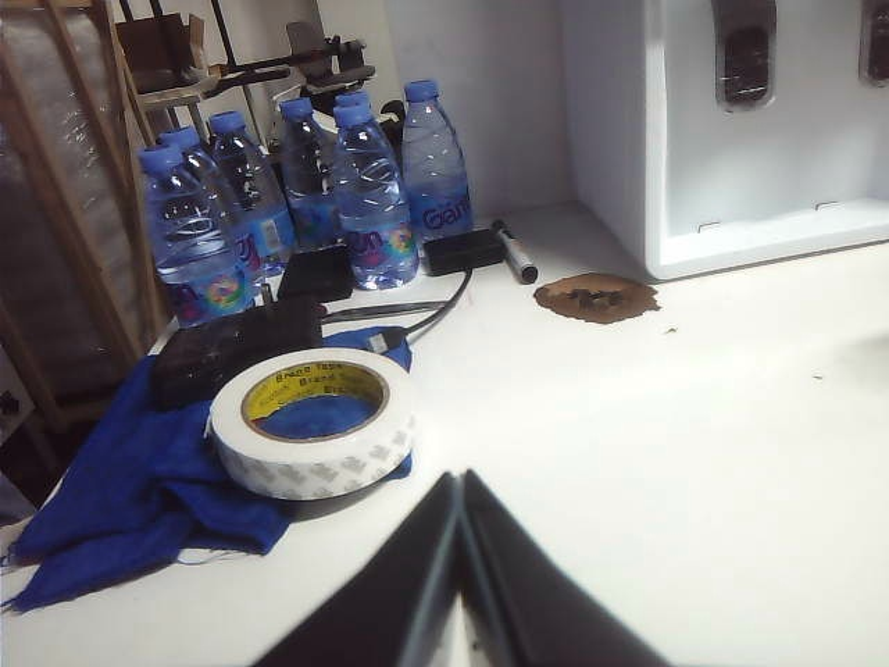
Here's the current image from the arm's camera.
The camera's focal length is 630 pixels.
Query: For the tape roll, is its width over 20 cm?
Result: no
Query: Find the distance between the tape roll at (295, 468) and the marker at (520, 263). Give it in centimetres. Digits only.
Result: 31.8
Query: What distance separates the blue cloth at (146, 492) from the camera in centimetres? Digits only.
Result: 37.4
